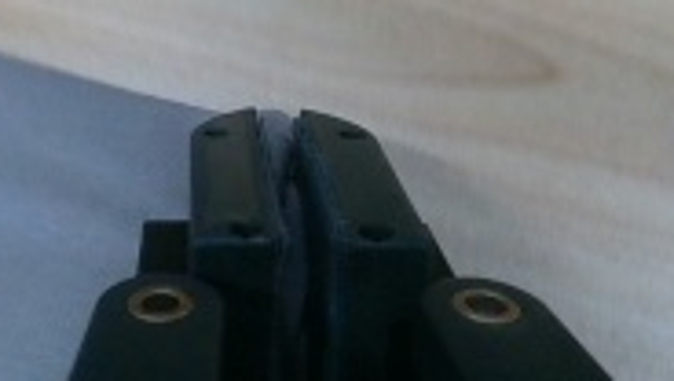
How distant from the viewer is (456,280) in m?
0.080

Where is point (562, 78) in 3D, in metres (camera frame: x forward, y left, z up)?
(0.129, -0.034, 0.017)

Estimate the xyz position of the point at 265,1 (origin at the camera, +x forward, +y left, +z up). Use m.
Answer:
(0.135, 0.012, 0.032)

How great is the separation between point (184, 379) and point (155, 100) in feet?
0.229

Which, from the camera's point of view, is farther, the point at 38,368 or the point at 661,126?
the point at 661,126

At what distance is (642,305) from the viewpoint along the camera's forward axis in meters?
0.115

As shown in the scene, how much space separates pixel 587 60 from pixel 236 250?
0.077 metres

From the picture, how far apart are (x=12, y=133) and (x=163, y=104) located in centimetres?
2.3

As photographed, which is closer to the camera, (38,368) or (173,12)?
(38,368)

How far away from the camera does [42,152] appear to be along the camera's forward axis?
104 millimetres

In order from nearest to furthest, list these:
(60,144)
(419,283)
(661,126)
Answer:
(419,283), (60,144), (661,126)

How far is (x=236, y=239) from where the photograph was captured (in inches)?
2.99

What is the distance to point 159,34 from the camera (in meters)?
0.132

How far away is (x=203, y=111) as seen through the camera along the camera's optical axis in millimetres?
120

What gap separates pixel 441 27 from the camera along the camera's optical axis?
132 millimetres

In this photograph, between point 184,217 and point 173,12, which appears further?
point 173,12

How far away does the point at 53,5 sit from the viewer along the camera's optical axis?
135 millimetres

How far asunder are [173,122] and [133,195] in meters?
0.016

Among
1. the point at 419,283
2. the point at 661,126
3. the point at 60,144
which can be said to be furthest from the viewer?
the point at 661,126

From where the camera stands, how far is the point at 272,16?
134 mm

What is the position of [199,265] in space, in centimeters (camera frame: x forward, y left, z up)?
(7.6, 1.3, -0.7)

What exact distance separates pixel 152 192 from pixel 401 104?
0.149 ft

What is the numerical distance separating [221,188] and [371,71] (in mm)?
52
